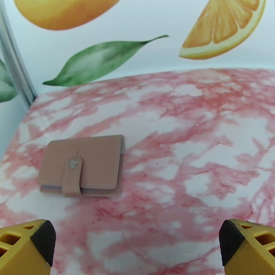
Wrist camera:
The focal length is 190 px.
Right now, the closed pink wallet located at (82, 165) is 14 centimetres from the gripper tips.
